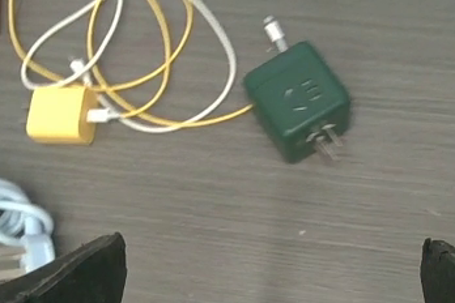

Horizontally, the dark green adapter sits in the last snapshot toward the right.
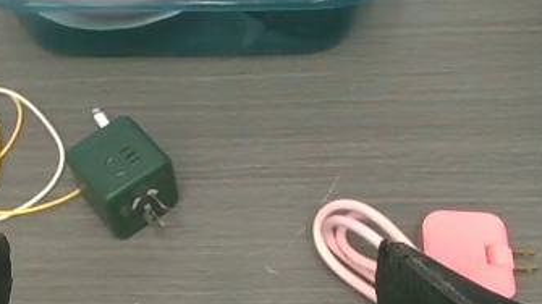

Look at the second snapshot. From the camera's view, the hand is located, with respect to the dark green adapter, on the right.
